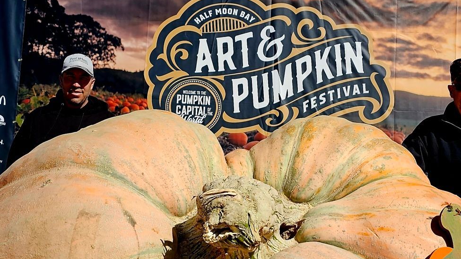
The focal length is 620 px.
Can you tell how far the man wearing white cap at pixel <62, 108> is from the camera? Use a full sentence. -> The camera depth at the man wearing white cap at pixel <62, 108> is 2.82 m.
